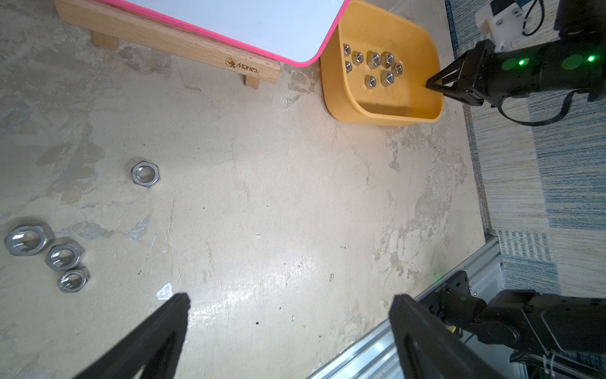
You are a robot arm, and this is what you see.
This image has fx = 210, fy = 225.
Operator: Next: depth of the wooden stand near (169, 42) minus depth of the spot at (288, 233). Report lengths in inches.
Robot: -4.0 inches
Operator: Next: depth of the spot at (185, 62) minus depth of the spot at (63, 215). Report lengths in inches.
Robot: 2.3 inches
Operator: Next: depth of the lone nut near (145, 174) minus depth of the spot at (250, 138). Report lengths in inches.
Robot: -2.3 inches
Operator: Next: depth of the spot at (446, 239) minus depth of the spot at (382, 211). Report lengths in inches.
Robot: 3.6 inches
